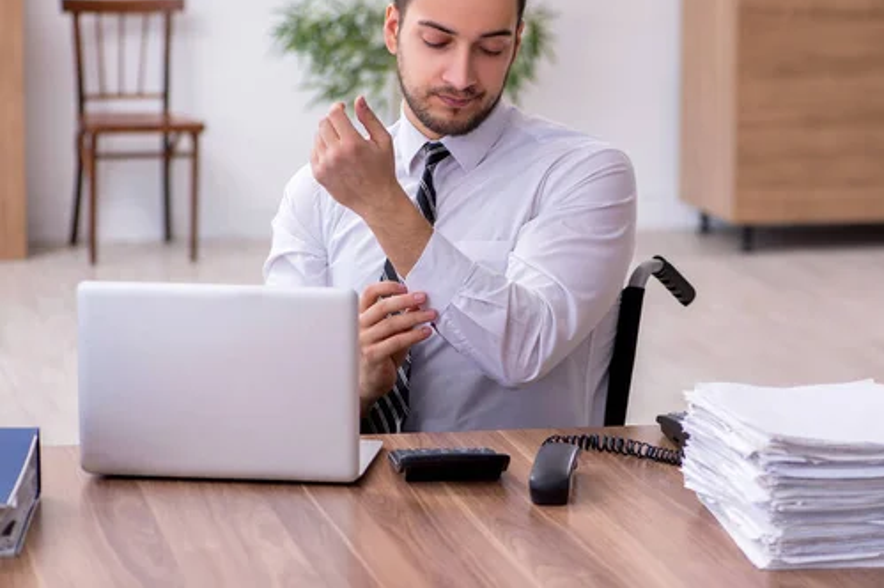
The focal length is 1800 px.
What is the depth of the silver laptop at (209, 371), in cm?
192.5
